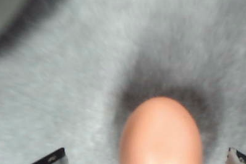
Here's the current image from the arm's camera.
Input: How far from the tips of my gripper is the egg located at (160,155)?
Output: 0.7 cm
